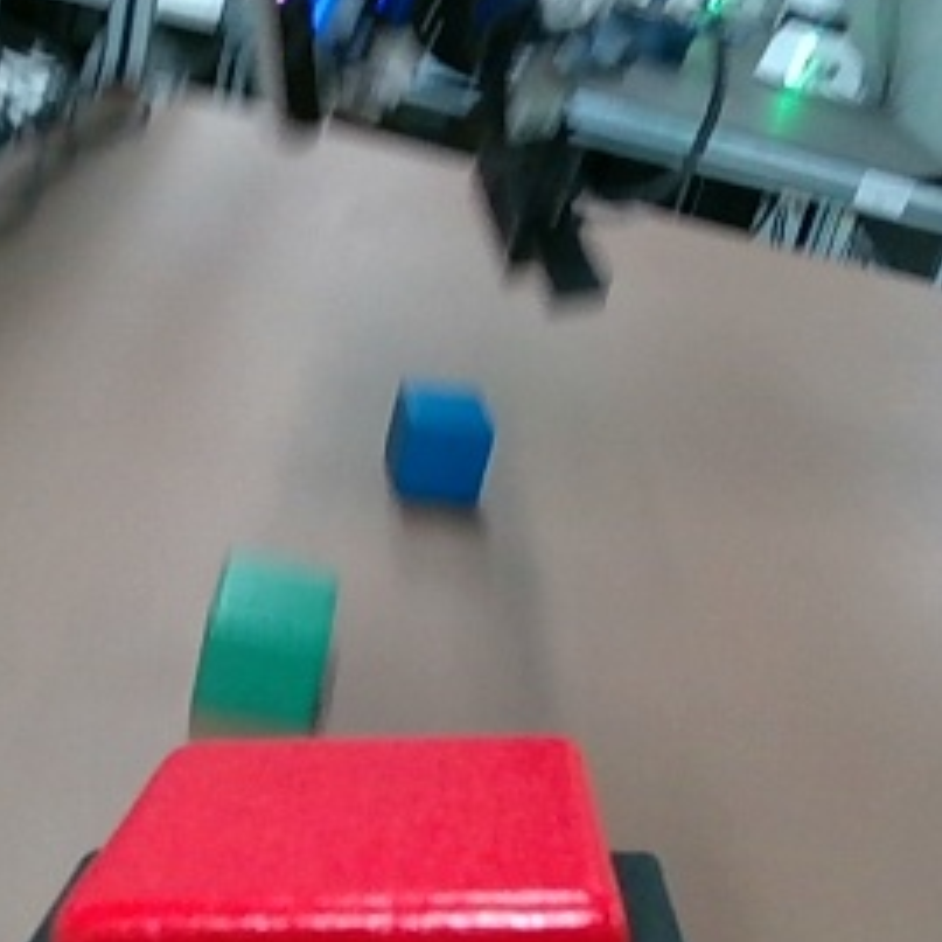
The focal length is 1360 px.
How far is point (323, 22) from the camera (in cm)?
50.3
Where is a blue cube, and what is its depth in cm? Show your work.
Pixel: (435, 439)
Edge pixels: (433, 510), (447, 382)
Apparent size = sqrt((447 - 433)**2 + (510 - 382)**2) = 129 px
Physical size ~ 7.4 cm
Distance from the camera = focal length * physical size / apparent size = 1360 * 7.4 / 129 = 78.0 cm
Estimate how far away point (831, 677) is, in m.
0.71
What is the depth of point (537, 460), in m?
0.86
